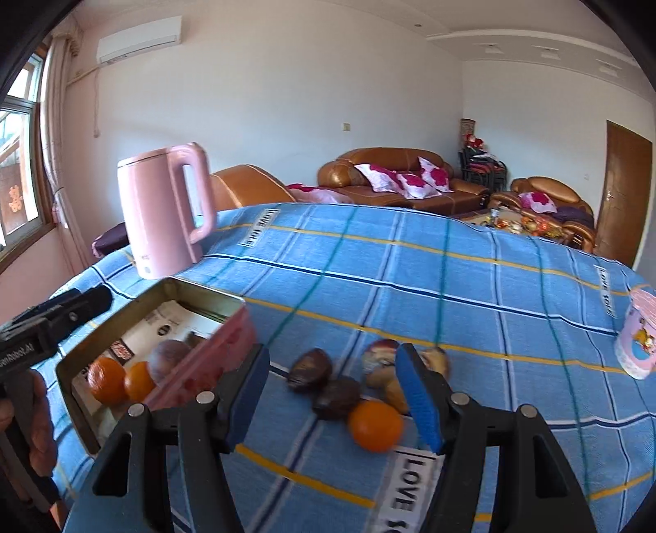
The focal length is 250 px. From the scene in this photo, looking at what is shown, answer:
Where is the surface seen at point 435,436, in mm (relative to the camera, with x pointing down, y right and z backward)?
(46, 31, -60)

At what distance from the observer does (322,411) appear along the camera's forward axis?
0.526 ft

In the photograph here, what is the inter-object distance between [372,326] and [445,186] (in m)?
2.980

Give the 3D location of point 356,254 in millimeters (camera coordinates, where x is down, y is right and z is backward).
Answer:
(-39, 36, -352)

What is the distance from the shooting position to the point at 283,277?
33.8cm

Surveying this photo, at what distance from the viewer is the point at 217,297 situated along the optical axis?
245mm

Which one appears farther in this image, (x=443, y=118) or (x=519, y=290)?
(x=443, y=118)

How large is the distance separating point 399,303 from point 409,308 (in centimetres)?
1.4

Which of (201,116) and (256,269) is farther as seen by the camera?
(201,116)

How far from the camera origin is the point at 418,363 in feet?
0.302

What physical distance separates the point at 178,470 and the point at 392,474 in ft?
0.498

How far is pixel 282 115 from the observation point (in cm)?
202.2

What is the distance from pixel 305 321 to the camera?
263 mm

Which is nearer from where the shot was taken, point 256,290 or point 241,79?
point 256,290

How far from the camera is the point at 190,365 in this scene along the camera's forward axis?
0.160 meters

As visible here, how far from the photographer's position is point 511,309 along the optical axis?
252mm

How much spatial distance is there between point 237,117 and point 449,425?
8.211ft
